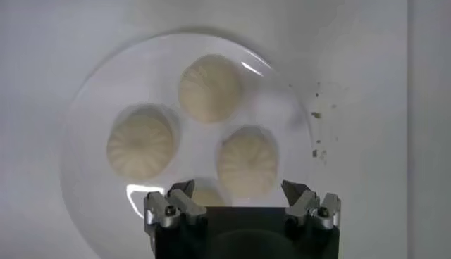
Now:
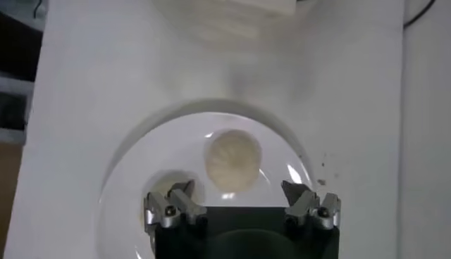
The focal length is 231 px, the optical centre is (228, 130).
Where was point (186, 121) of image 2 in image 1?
[142, 45]
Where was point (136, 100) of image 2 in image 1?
[89, 29]
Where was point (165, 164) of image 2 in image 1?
[124, 97]
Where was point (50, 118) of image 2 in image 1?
out of view
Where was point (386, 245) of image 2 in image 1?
[383, 185]
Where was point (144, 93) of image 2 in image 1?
[97, 21]
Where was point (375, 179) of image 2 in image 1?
[370, 111]
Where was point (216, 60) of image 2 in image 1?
out of view
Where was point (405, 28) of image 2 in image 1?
out of view
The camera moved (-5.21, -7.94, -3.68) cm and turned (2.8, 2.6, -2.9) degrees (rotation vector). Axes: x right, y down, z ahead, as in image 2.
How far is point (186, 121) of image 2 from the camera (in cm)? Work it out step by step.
Same point in image 1: (142, 45)
Lens distortion: small
Without the rotation = (142, 45) rotated by (-2.8, -2.6, 2.9) degrees = (136, 52)
Parallax in y = 52 - 121 = -69 px
Pixels from centre = 52 - 130 = -78 px
Depth = (focal length * move down - pixels from centre * move ahead) / parallax = (231 * (-7.94) - (-78) * (-3.68)) / (-69) = (-1834.14 - 287.04) / (-69) = -2121.18 / (-69) = 30.7 cm
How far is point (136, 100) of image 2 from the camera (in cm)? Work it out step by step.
Same point in image 1: (89, 29)
Lens distortion: small
Without the rotation = (89, 29) rotated by (-2.8, -2.6, 2.9) degrees = (83, 32)
Parallax in y = 32 - 100 = -68 px
Pixels from centre = 32 - 130 = -98 px
Depth = (focal length * move down - pixels from centre * move ahead) / parallax = (231 * (-7.94) - (-98) * (-3.68)) / (-68) = (-1834.14 - 360.64) / (-68) = -2194.78 / (-68) = 32.3 cm
